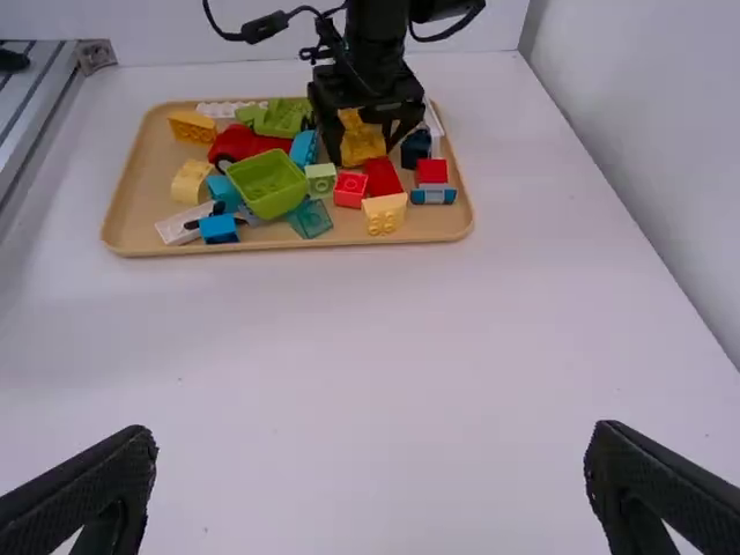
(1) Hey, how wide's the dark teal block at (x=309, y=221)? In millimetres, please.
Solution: 40 millimetres
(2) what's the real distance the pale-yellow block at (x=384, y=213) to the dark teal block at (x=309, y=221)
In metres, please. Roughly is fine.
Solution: 0.08 metres
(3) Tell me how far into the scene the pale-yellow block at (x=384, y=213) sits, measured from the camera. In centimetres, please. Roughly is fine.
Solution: 45 centimetres
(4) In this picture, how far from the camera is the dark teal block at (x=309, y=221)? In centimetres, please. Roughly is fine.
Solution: 46 centimetres
